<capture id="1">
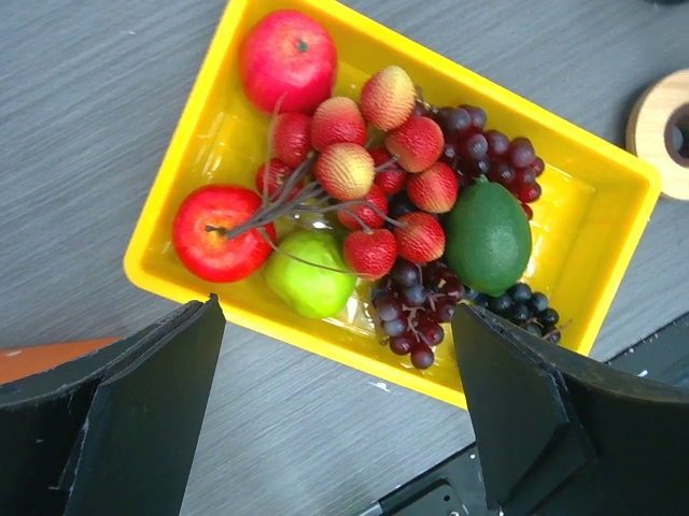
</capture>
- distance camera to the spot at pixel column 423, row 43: 37.6 cm
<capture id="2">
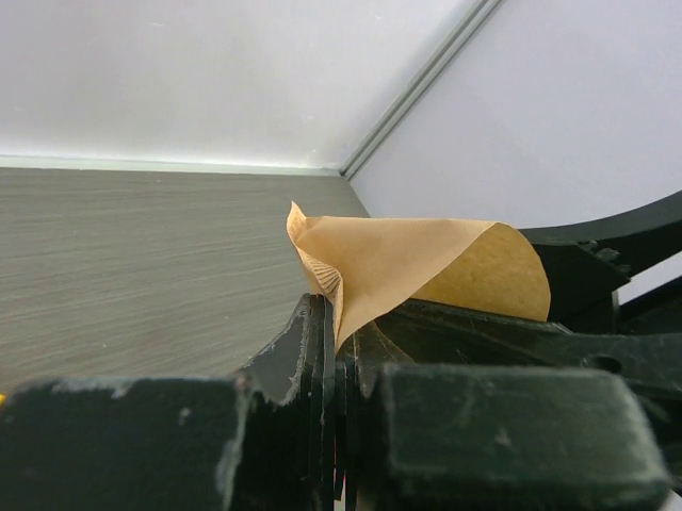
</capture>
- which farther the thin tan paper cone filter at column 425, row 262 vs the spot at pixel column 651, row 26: the spot at pixel column 651, row 26
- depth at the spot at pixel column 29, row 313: 43.8 cm
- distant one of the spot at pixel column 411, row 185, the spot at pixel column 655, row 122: the spot at pixel column 411, row 185
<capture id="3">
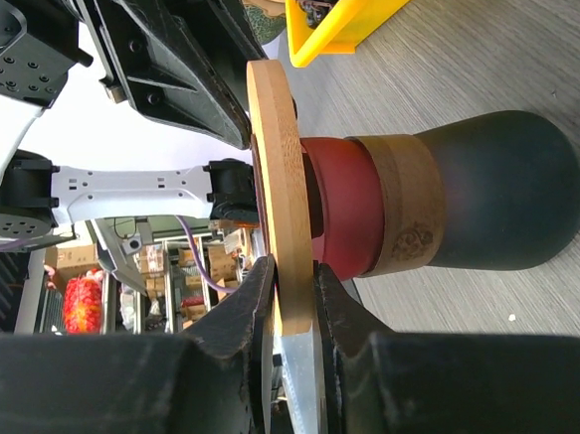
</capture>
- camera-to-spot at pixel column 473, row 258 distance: 18.8 cm
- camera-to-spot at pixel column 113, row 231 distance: 96.7 cm
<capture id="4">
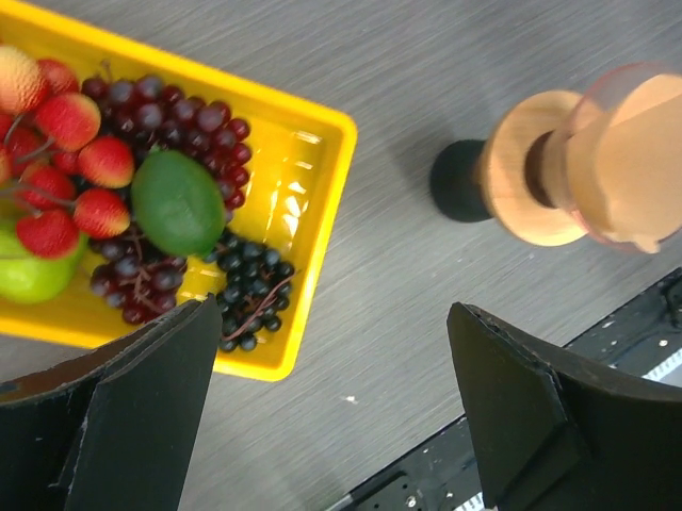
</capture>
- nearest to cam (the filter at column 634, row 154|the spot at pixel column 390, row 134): the filter at column 634, row 154
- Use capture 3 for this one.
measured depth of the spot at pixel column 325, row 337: 7.7 cm
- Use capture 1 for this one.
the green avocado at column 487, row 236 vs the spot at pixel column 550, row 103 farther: the spot at pixel column 550, row 103
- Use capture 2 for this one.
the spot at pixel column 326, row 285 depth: 13.6 cm
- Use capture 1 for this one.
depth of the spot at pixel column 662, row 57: 40.6 cm
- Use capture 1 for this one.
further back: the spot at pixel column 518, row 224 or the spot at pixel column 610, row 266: the spot at pixel column 610, row 266
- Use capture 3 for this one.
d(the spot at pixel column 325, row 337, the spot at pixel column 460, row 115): 23.0 cm
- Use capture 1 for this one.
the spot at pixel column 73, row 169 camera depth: 34.8 cm
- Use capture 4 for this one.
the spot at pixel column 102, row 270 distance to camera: 34.6 cm
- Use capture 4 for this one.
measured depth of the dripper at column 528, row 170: 31.6 cm
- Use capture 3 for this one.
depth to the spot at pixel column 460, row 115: 25.8 cm
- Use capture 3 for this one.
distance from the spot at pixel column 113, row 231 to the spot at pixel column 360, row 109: 77.4 cm
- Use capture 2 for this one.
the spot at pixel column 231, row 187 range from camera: 72.7 cm
